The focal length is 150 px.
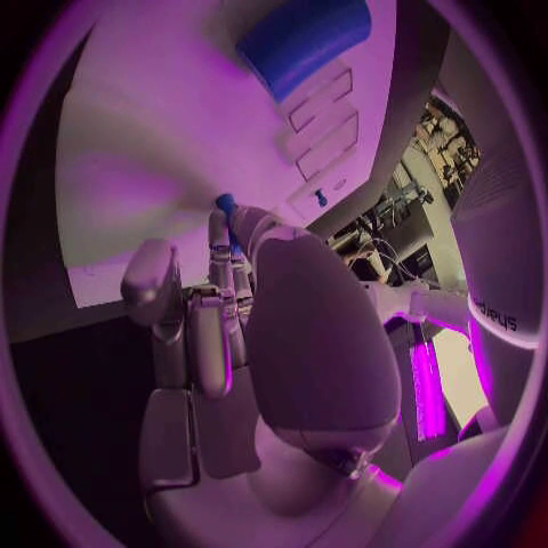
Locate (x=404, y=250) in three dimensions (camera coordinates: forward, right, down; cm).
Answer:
(114.5, 130.4, -17.7)

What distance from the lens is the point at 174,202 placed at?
4.09 inches

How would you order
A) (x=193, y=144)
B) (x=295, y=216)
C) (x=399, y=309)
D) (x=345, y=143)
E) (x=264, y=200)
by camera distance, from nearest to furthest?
(x=193, y=144), (x=345, y=143), (x=264, y=200), (x=295, y=216), (x=399, y=309)

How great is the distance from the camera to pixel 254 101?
7.4cm

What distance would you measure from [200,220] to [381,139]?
27.6 cm

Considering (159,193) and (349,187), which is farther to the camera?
(349,187)

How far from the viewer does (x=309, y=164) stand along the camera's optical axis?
5.08 inches

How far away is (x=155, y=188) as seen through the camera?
84 millimetres

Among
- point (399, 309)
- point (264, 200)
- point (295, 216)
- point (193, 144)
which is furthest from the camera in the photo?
point (399, 309)

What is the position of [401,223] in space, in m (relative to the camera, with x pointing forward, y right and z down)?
(1.153, 1.289, -0.395)

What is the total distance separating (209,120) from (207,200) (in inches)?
2.39

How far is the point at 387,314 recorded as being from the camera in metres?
0.379

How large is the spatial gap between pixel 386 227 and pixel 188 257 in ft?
5.453

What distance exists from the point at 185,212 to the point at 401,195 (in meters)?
1.756

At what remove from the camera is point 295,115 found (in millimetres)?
86

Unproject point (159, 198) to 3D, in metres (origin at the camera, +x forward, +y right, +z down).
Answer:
(0.092, -0.082, -0.045)

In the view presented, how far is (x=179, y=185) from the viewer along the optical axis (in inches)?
3.77

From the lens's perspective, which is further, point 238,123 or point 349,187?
point 349,187

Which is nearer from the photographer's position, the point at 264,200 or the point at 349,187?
the point at 264,200

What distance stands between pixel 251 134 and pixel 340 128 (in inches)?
3.04

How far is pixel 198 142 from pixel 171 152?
0.018m

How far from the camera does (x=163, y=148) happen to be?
6.8cm

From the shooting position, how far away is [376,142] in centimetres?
16.9
